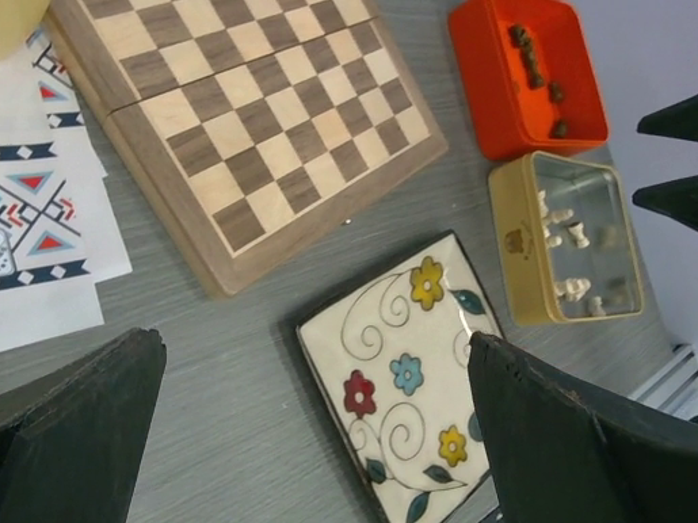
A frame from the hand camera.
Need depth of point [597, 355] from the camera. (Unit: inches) 26.2 in.
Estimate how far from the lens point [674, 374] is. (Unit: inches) 30.5 in.
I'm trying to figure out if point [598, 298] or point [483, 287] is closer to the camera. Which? Point [483, 287].
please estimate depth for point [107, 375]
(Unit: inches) 4.2 in.
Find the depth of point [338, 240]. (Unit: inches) 18.0 in.
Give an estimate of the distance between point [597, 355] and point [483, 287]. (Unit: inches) 9.6 in.
